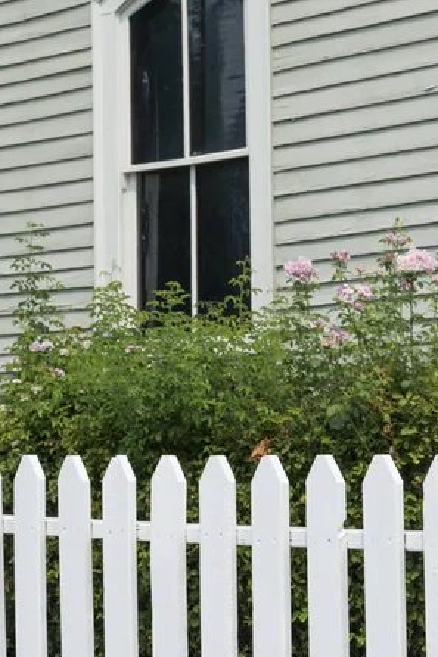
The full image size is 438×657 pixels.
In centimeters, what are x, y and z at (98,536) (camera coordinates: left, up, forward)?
(35, -61, 389)

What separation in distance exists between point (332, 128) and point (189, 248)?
123 centimetres

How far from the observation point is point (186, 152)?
8133mm

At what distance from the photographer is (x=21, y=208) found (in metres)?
8.79

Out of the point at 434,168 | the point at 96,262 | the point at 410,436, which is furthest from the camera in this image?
the point at 96,262

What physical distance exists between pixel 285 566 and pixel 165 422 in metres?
2.40

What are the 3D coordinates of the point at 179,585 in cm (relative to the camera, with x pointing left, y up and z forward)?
(11, -72, 370)

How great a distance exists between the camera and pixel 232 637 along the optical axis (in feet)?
11.8

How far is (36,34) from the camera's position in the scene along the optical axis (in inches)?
344

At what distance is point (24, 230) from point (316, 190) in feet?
7.38

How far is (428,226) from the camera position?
7.00 metres

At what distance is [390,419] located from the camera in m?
5.42

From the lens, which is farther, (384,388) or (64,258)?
(64,258)

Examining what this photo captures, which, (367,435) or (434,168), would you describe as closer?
(367,435)

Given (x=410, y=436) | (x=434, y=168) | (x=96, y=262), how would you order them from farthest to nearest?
1. (x=96, y=262)
2. (x=434, y=168)
3. (x=410, y=436)

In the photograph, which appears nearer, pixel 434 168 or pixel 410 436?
pixel 410 436

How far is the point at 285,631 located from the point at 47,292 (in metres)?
5.12

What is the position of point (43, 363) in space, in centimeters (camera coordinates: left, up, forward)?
(89, -18, 672)

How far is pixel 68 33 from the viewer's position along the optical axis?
337 inches

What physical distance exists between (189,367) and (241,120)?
265cm

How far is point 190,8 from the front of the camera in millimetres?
8159

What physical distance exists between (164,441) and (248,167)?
8.07 feet

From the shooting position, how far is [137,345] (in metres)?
6.39
